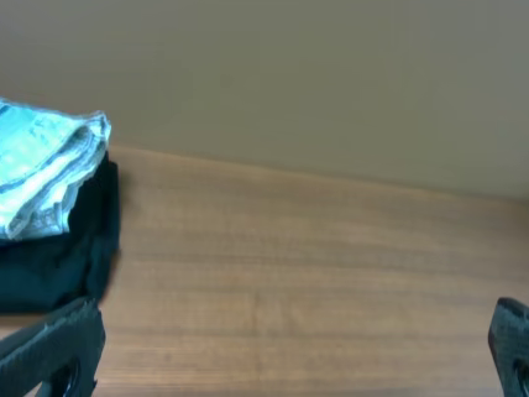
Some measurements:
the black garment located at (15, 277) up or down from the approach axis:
Down.
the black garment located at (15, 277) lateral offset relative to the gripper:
21.9cm left.
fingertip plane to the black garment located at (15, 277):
16.9cm.
